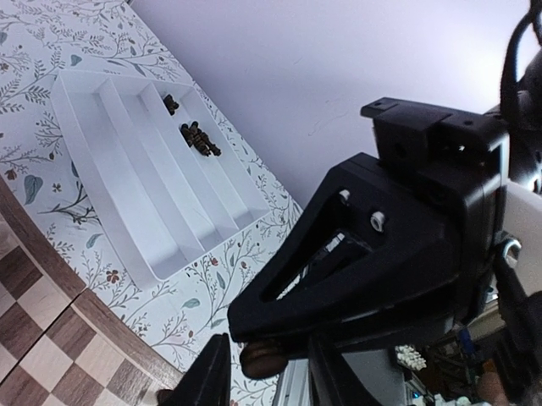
Comparing the surface at (x=31, y=205) with the surface at (x=410, y=243), the nearer to the camera is the surface at (x=410, y=243).
The distance from the surface at (x=69, y=185) to the surface at (x=118, y=221) is 69 millimeters.
A straight line from the surface at (x=31, y=205) to the surface at (x=410, y=243) would be 280 millimeters long.
By my estimate, the surface at (x=423, y=204) is 81 millimeters from the camera.
Going straight from the surface at (x=118, y=161) to the surface at (x=180, y=287) covers 162 millimeters.
From the lens, the surface at (x=118, y=221) is about 238 millimeters away.
